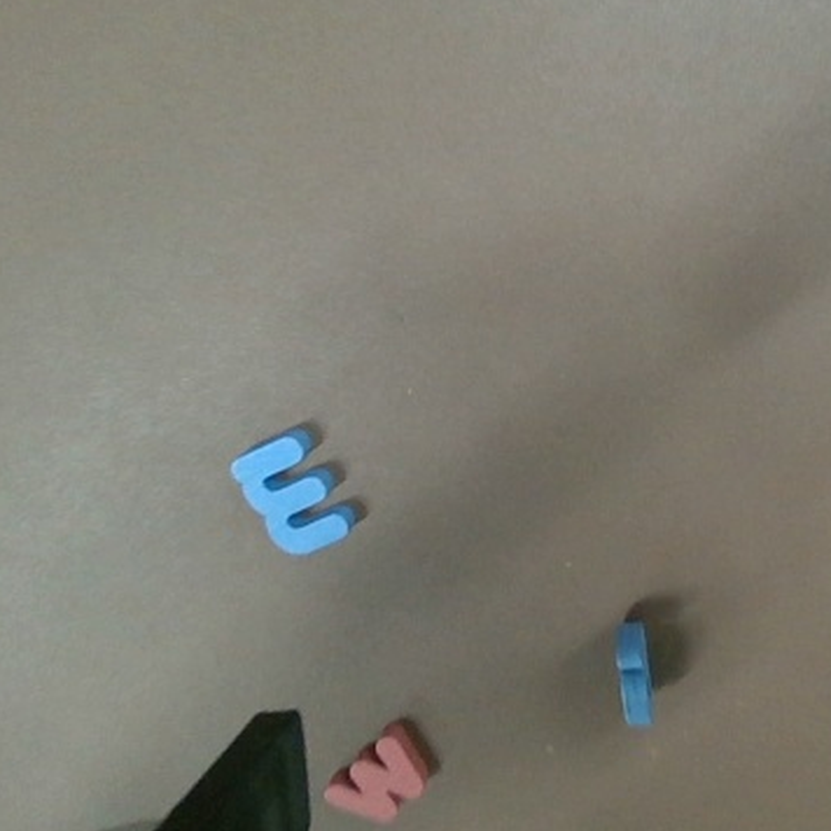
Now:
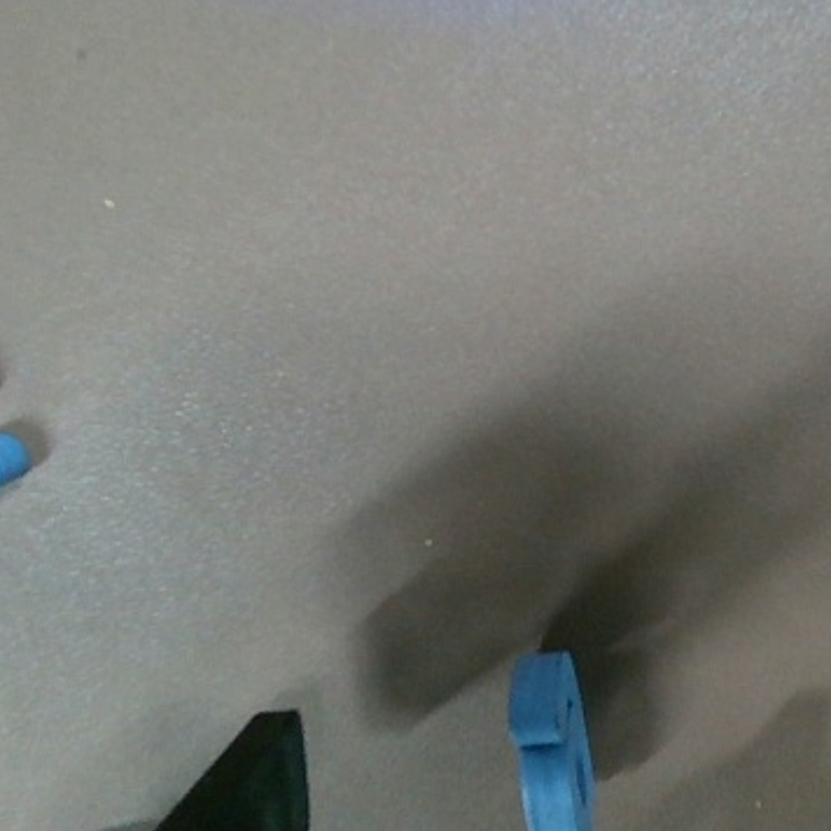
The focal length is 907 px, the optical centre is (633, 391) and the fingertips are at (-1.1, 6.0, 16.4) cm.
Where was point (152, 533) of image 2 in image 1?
[425, 561]
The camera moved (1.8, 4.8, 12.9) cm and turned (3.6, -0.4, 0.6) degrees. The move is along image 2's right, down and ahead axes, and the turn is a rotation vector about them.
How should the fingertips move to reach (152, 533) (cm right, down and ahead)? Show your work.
Match in image 1: (425, 561)
Lens distortion: small
With the camera's turn undone = (425, 561) rotated by (-3.6, 0.4, -0.6) degrees = (431, 623)
Shift in x = 431 - 152 = 279 px
Pixels from centre = 431 - 633 = -202 px
Depth = (focal length * move right - pixels from centre * move ahead) / shift = (907 * 1.8 - (-202) * 12.9) / 279 = (1632.6 - (-2605.8)) / 279 = 4238.4 / 279 = 15.2 cm
Right of the camera = (x - centre x) * depth / focal length = (152 - 633) * 15.2 / 907 = -8.1 cm
Down from the camera = (y - centre y) * depth / focal length = (533 - 391) * 15.2 / 907 = 2.4 cm
Offset = (right, down, depth) - fingertips = (-8.1, 2.4, 15.2) - (-1.1, 6.0, 16.4) = (-7.0, -3.6, -1.2) cm
If I closed now, would that point be between the fingertips? no
